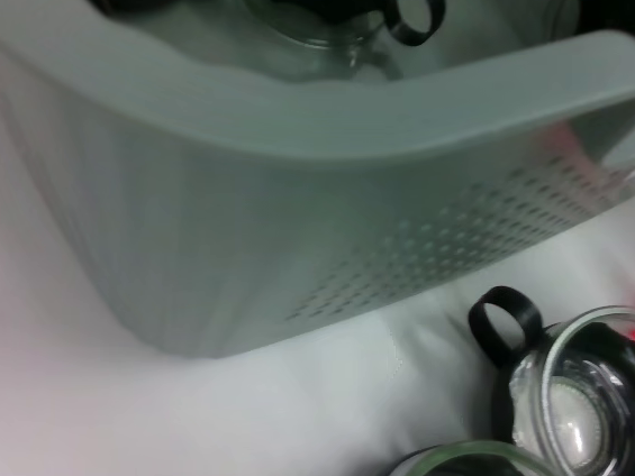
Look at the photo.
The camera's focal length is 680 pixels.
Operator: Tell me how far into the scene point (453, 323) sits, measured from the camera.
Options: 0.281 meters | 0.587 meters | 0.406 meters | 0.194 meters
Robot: 0.281 meters
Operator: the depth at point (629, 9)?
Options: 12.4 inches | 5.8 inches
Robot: 12.4 inches
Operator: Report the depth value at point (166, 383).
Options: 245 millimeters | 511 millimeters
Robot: 245 millimeters
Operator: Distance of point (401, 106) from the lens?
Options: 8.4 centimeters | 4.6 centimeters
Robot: 8.4 centimeters
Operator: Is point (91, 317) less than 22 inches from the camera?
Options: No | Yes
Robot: Yes
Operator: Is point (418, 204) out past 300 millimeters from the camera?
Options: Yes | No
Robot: No
